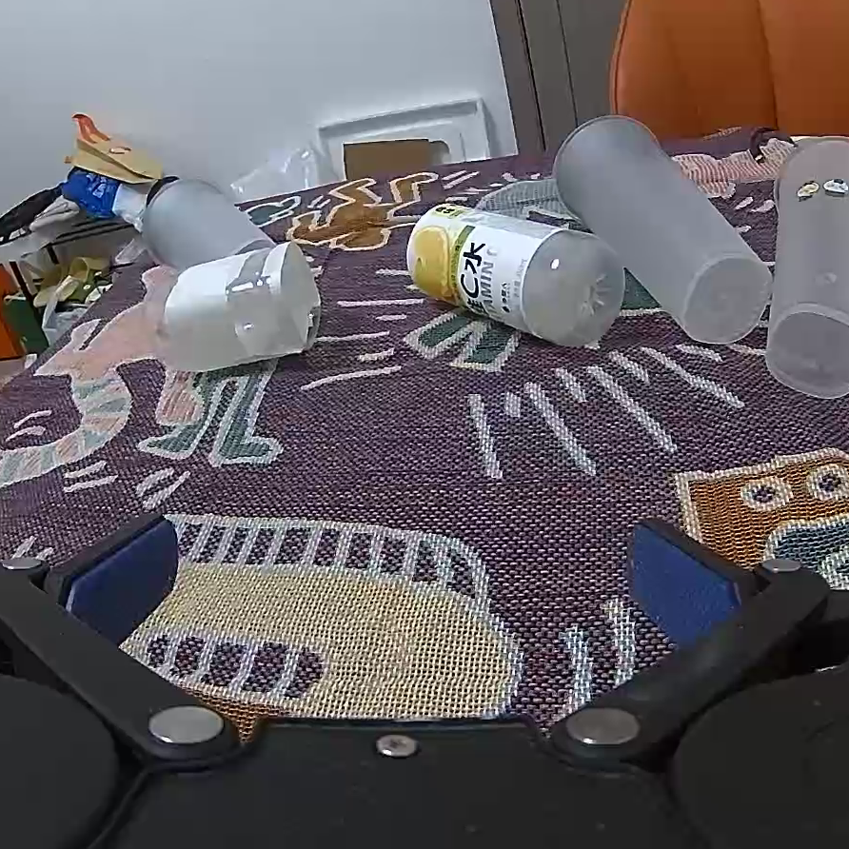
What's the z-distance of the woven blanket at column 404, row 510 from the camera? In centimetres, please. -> 31.0 cm
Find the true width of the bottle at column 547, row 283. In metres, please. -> 0.057 m
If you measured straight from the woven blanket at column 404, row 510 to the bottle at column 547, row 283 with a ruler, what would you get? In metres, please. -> 0.138 m
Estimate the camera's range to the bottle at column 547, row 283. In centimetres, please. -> 36.0 cm
